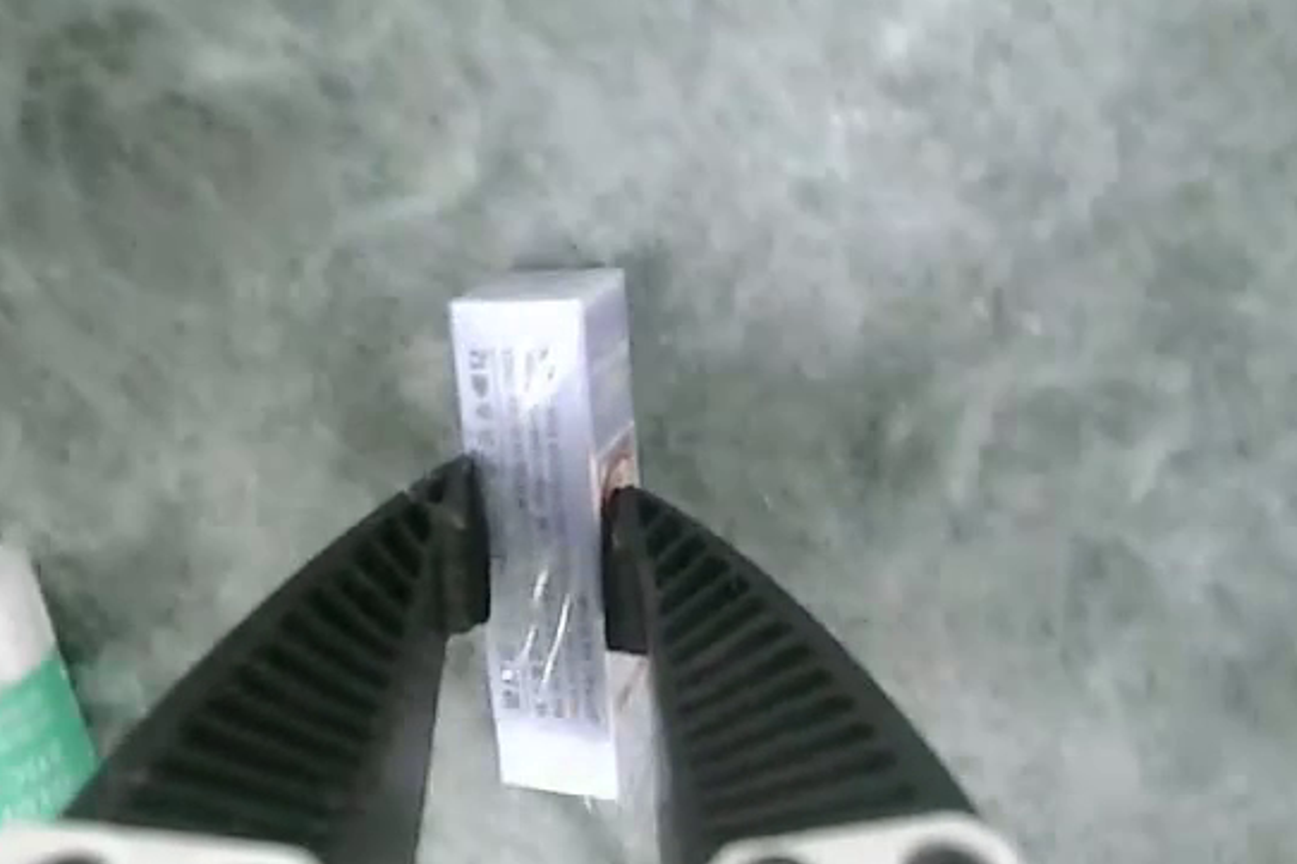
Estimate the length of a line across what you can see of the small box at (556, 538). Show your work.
Real size ~ 6.2 cm
Edges: (534, 271), (578, 796)
Size in the image = sqrt((578 - 534)**2 + (796 - 271)**2) = 527 px
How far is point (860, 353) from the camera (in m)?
0.133
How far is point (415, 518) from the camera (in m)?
0.117
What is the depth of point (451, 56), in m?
0.123
